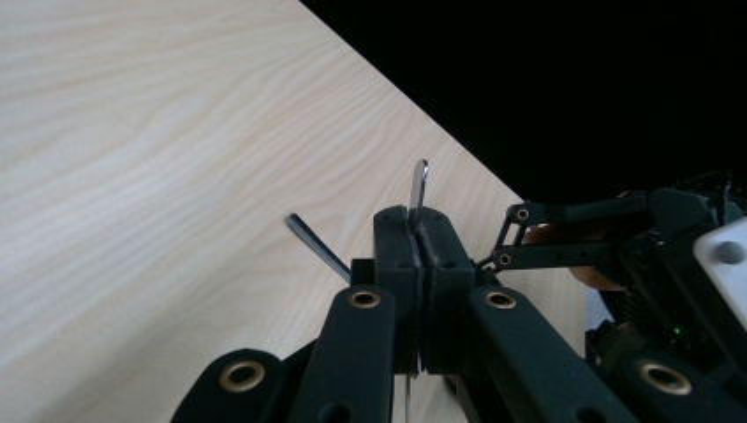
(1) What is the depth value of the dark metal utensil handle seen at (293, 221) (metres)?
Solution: 0.243 m
